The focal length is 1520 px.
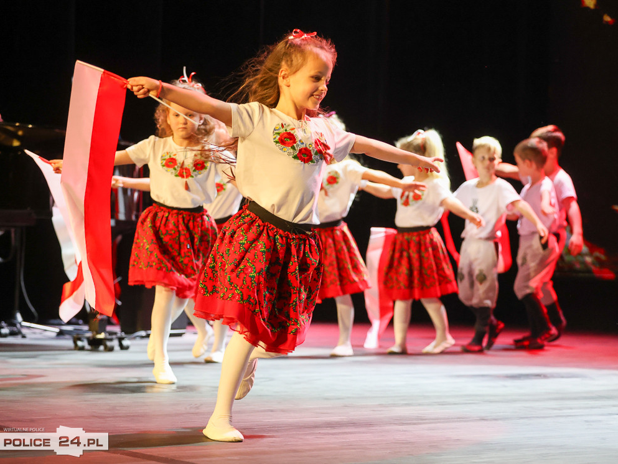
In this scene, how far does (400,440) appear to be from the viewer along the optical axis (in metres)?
4.37

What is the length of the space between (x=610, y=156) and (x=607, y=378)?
5.17 meters

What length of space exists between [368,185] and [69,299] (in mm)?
4387

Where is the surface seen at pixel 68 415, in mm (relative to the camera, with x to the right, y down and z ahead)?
(-773, 589, 4907)

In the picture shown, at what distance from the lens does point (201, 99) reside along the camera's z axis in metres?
4.21

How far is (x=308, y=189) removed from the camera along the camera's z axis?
15.2 ft

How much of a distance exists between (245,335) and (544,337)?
6283 mm

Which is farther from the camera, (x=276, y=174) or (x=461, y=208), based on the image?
(x=461, y=208)

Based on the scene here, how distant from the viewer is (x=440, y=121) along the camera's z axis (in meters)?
13.5

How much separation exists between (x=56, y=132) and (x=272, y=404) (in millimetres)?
4281

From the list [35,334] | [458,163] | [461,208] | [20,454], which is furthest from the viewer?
[458,163]

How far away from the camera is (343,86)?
13554 mm

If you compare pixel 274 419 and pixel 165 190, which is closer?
pixel 274 419

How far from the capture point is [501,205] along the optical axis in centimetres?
1000

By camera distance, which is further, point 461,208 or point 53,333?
point 53,333

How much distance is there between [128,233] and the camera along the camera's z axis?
10885 millimetres

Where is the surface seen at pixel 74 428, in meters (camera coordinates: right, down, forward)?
(-0.67, 0.57, 4.40)

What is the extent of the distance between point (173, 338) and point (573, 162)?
3743 mm

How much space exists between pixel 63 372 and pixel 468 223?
3.93 m

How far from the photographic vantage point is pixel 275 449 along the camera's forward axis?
405 cm

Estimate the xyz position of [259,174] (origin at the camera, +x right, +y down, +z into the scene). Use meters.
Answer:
(-0.15, -0.17, 4.56)

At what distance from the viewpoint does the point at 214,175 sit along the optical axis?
7255 millimetres

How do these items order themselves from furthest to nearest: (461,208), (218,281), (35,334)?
1. (35,334)
2. (461,208)
3. (218,281)
